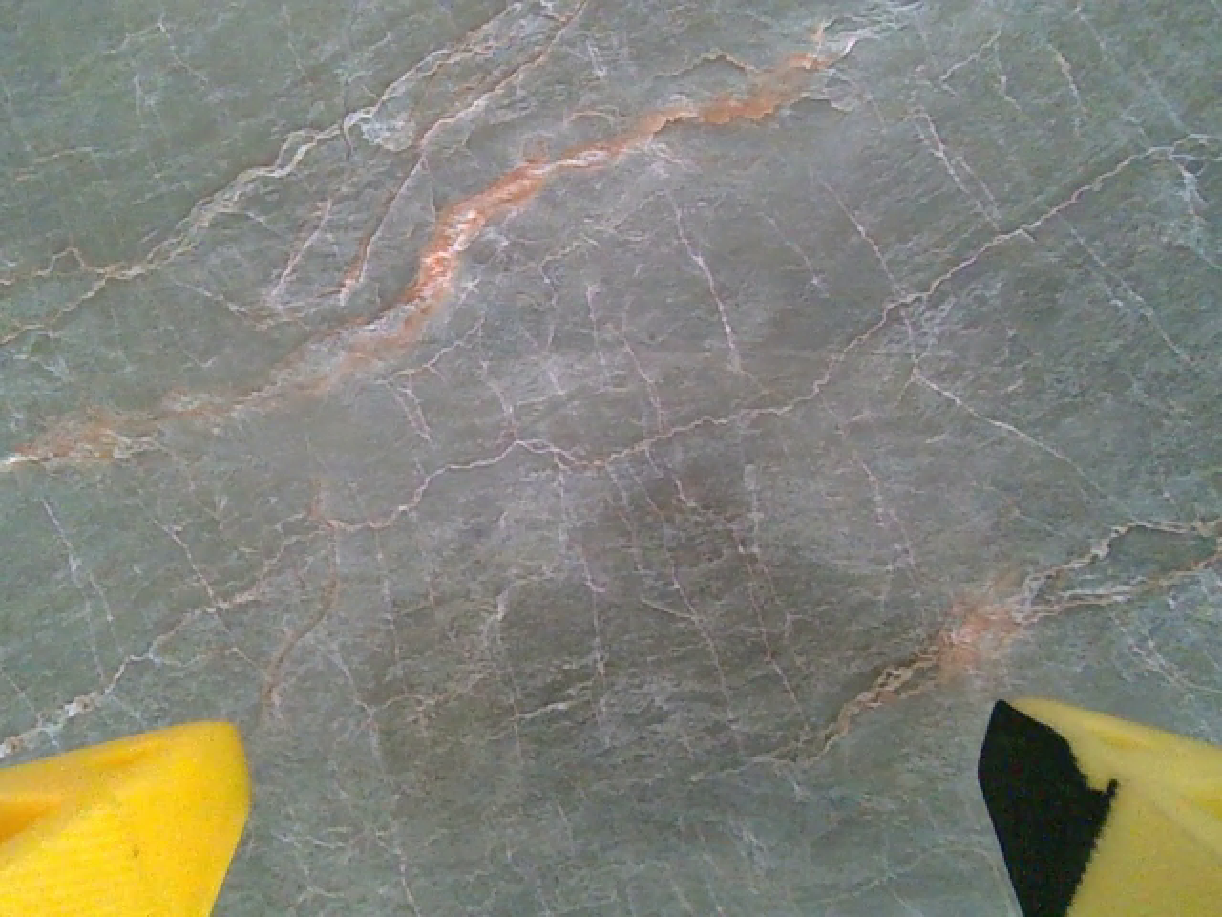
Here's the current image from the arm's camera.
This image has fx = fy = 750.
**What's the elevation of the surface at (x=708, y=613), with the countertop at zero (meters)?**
Measured up from the countertop, the surface at (x=708, y=613) is at 0.000 meters.

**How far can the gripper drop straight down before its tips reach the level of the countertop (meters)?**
To bring its tips level with the countertop, the hand must descend 0.037 meters.

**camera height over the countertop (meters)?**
The camera is 0.131 meters above the countertop.

